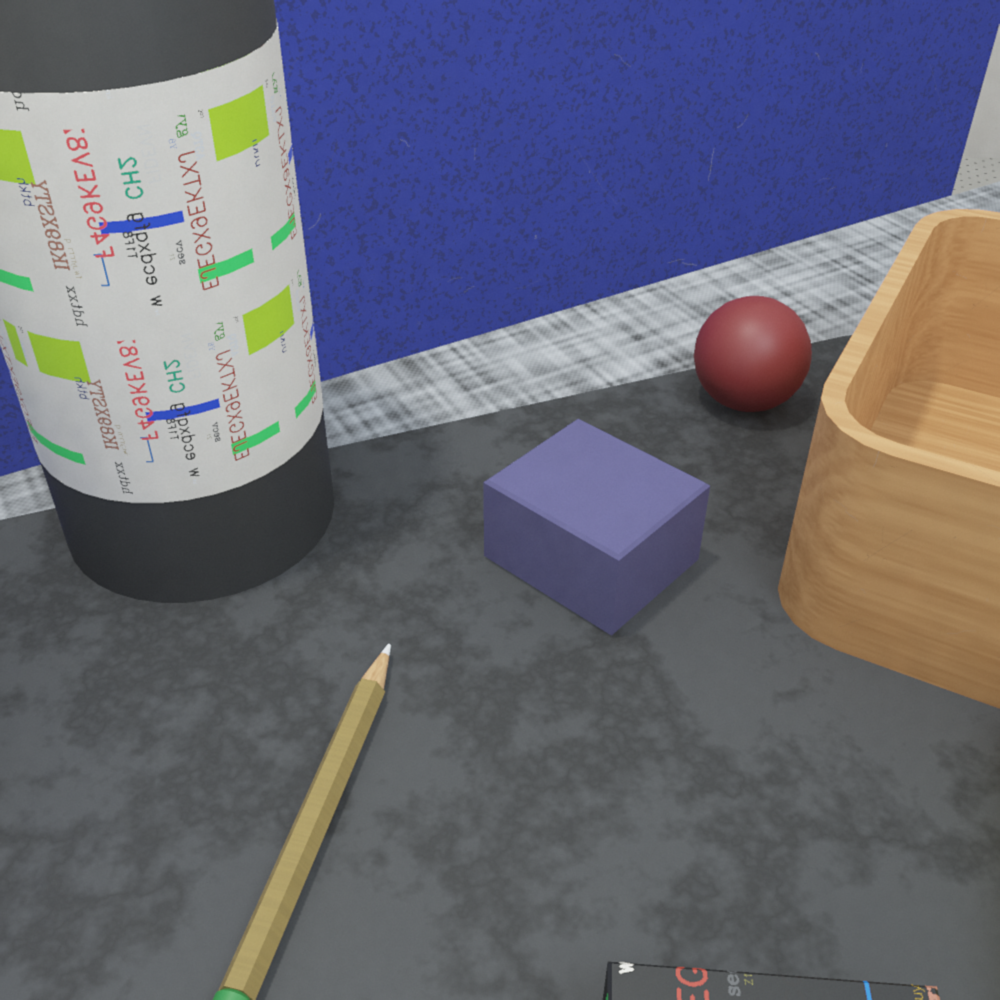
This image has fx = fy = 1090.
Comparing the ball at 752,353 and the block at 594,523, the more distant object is the ball.
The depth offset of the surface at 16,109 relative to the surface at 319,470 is -107mm.
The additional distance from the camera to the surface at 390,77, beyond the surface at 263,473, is 401mm.
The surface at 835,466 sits 291mm from the camera.
